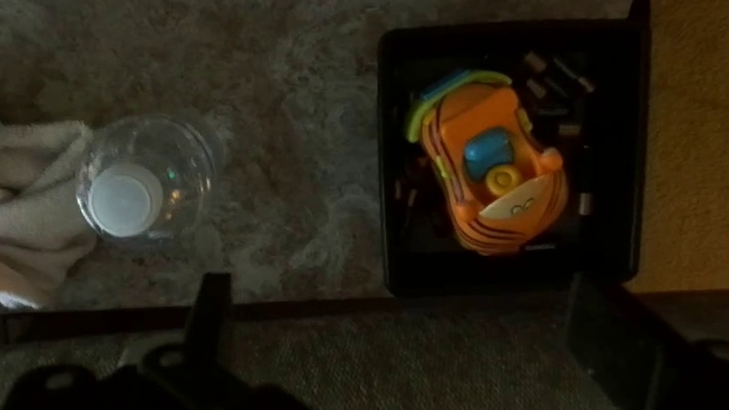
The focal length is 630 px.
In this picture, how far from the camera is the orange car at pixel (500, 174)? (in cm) Estimated at 38.9 centimetres.
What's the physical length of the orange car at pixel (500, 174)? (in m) Roughly 0.115 metres at its longest.
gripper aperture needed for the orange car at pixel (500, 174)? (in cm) I'd estimate 6.1 centimetres.
